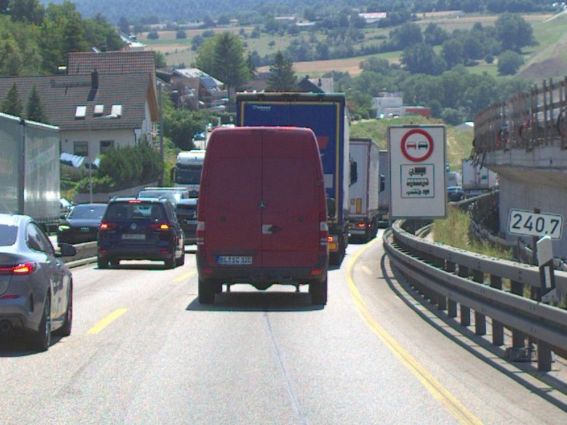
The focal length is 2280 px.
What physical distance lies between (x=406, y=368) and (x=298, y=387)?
251 cm

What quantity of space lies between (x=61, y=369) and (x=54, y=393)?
2529 millimetres

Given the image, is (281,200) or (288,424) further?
(281,200)

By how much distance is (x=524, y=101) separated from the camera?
249 feet

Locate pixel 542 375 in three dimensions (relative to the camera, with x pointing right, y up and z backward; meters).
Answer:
(2.34, -1.47, -20.68)

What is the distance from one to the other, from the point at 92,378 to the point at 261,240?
1313 cm

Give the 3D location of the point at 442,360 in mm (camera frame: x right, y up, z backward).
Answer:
(1588, -1467, -22749)

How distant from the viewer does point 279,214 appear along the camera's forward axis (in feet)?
108

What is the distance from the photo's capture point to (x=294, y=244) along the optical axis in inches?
1297

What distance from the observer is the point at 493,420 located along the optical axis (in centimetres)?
1641

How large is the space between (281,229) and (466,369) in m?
11.6

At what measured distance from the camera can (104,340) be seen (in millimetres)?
25126

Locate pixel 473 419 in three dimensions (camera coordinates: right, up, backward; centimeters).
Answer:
(137, -148, -1644)

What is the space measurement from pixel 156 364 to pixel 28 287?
162 centimetres

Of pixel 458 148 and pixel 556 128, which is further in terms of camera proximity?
pixel 556 128

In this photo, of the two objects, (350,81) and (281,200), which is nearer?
(281,200)

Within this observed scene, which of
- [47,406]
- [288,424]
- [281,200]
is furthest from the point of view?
[281,200]

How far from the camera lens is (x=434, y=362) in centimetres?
2245

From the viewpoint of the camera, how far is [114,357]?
22726 mm

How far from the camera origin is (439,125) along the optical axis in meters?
48.9

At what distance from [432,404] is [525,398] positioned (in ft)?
3.62

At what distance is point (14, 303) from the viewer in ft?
73.0

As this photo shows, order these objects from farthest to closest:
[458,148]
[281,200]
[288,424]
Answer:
[458,148] → [281,200] → [288,424]
